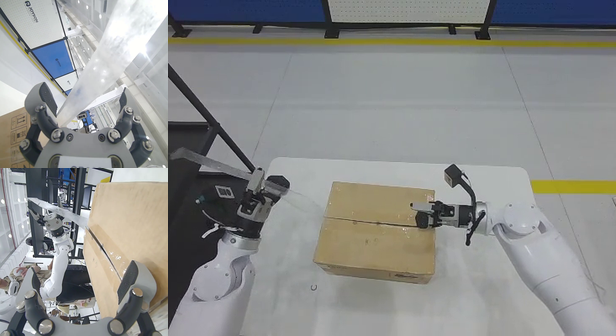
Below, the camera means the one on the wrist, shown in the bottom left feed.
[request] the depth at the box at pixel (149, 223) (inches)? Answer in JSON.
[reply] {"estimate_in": 4.1}
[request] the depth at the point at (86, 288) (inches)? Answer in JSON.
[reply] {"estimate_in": 40.2}
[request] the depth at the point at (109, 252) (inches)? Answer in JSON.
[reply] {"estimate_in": 6.4}
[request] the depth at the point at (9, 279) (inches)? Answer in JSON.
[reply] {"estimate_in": 37.5}
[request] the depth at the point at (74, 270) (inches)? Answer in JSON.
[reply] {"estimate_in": 40.6}
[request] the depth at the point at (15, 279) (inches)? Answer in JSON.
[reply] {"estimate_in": 36.5}
